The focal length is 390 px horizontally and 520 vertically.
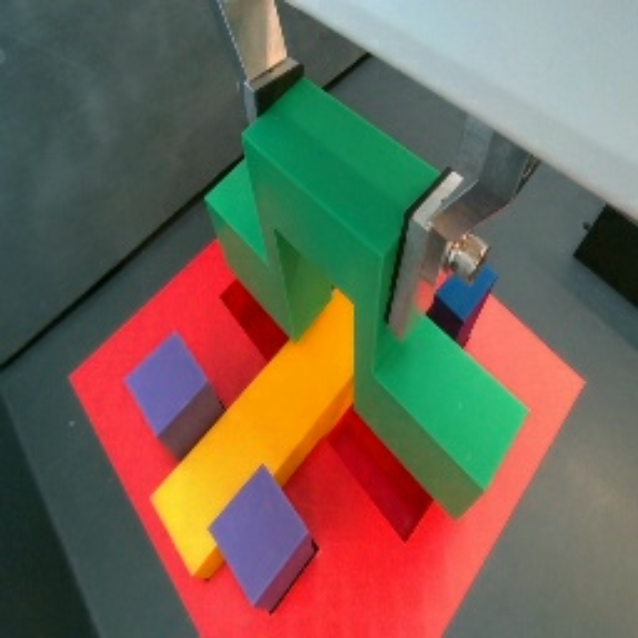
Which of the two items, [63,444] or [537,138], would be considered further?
[63,444]

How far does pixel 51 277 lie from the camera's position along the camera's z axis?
319 mm

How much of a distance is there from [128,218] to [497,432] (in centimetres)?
32.0

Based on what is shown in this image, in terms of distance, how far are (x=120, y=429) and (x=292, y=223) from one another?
0.161 meters

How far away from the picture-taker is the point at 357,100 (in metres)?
0.424

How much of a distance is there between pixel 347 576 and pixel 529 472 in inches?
4.33

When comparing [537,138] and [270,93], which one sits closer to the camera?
[537,138]

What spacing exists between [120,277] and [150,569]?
0.189 m

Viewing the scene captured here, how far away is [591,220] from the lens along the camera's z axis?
0.350 metres

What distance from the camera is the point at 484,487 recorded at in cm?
14.0

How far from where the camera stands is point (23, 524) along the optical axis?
249 millimetres

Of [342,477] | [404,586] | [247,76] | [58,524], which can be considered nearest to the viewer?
[247,76]

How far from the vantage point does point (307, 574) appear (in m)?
0.201

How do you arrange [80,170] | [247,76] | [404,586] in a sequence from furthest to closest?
[80,170] > [404,586] > [247,76]

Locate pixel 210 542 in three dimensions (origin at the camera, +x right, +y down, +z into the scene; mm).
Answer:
(-48, 78, 183)

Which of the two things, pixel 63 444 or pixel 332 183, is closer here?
pixel 332 183

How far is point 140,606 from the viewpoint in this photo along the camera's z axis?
0.246m

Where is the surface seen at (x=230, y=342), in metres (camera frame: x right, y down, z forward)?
(-0.053, 0.010, 0.255)

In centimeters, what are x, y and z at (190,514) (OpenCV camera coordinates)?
(-5.8, 7.0, 18.8)

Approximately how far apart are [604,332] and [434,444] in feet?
0.797

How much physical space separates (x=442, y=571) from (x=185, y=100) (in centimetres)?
34.6

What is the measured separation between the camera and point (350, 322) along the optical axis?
22.6 cm

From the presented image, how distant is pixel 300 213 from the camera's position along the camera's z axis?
5.34 inches
